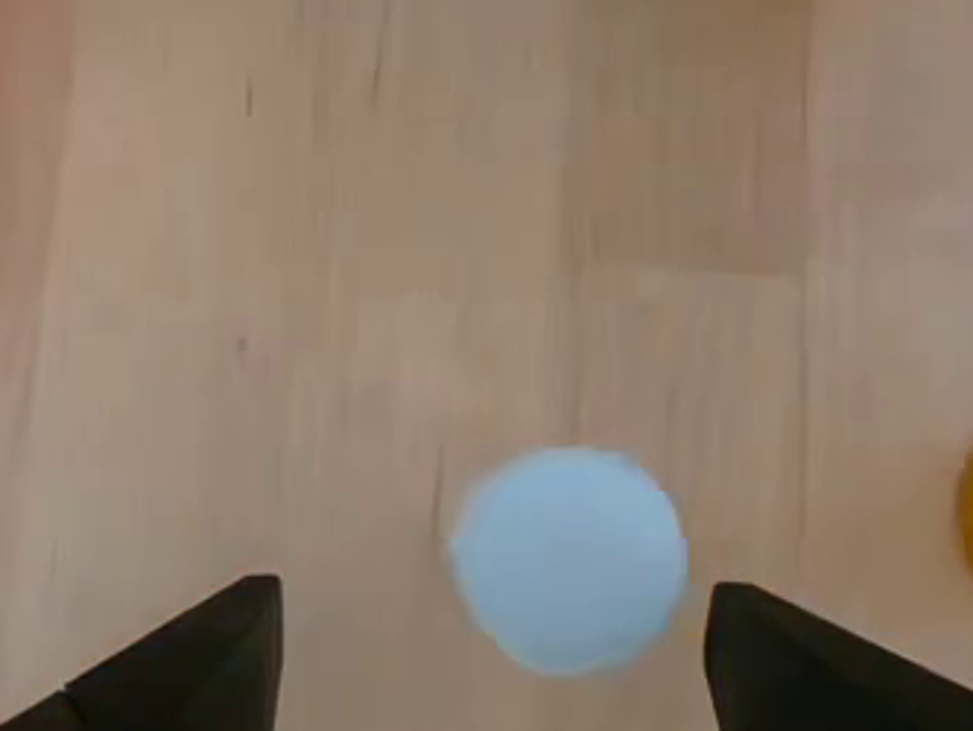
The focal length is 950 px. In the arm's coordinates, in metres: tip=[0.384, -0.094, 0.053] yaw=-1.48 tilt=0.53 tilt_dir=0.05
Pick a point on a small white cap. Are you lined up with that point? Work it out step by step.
Small white cap: at (571, 562)
Spot straight below the gripper: (498, 629)
Offset right in the picture ≈ 0.008 m
Offset up in the picture ≈ 0.007 m
Picture right, in the arm's axes = (cos(yaw), sin(yaw)) = (cos(-1.48), sin(-1.48)) = (0.091, -0.996)
Picture up, in the arm's axes = (-sin(yaw), cos(yaw)) = (0.996, 0.091)
Move = offset right × picture right + offset up × picture up = 0.008 × (0.091, -0.996) + 0.007 × (0.996, 0.091) = (0.008, -0.007) m
Target = tip + move = (0.384, -0.094) + (0.008, -0.007) = (0.392, -0.101) m
Length of the move = √(0.008² + (-0.007)²) = 0.011 m
Lined up (within 0.02 m)? 0.011 < 0.02, so yes
